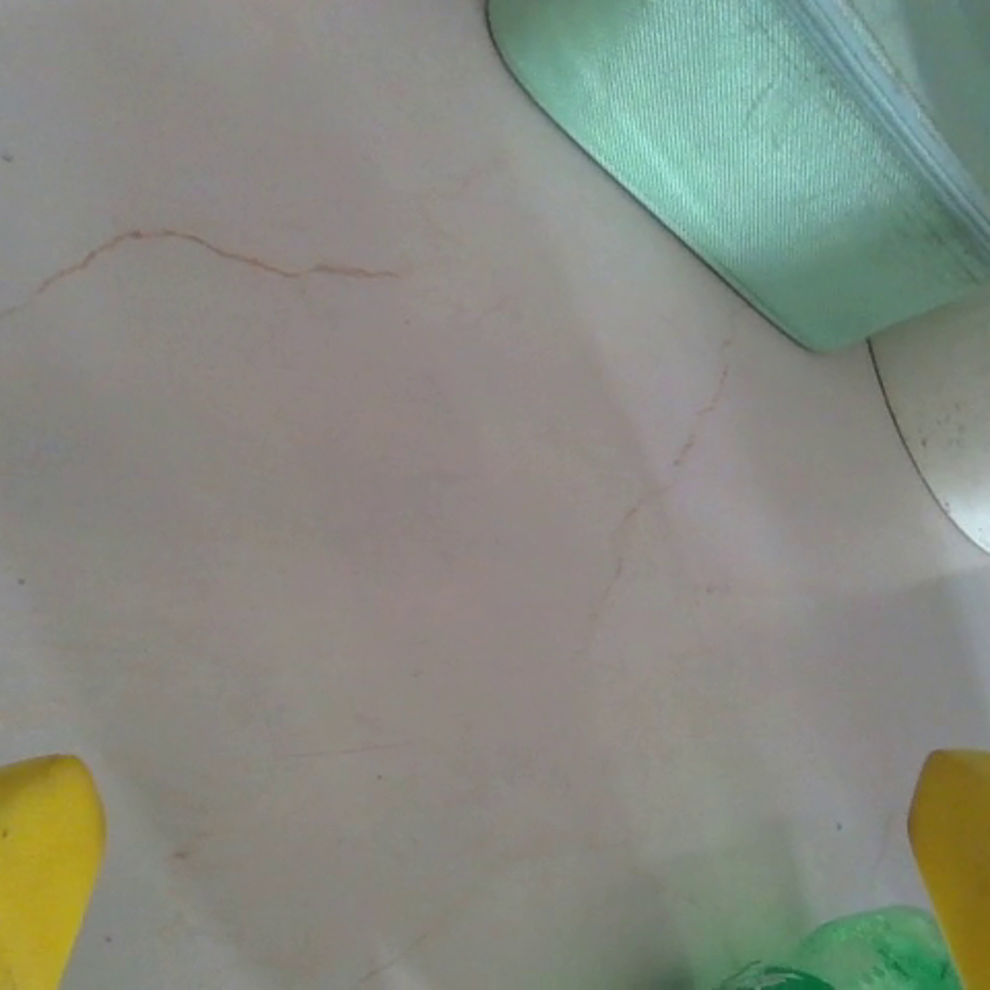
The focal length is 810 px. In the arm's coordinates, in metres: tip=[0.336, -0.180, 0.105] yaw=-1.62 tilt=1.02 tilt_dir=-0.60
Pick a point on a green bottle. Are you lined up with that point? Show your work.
Green bottle: at (881, 949)
Where the gripper would land, going straight down: (213, 798)
Gap right in the picture ≈ 0.173 m
Gap up in the picture ≈ -0.041 m
Picture right, in the arm's axes = (cos(yaw), sin(yaw)) = (cos(-1.62), sin(-1.62)) = (-0.049, -0.999)
Picture up, in the arm's axes = (-sin(yaw), cos(yaw)) = (0.999, -0.049)
Move = gap right × picture right + gap up × picture up = 0.173 × (-0.049, -0.999) + (-0.041) × (0.999, -0.049) = (-0.049, -0.171) m
Goal = tip + move = (0.336, -0.180) + (-0.049, -0.171) = (0.287, -0.351) m
Length of the move = √((-0.049)² + (-0.171)²) = 0.178 m
Lined up (within 0.02 m)? 0.178 ≥ 0.02, so no
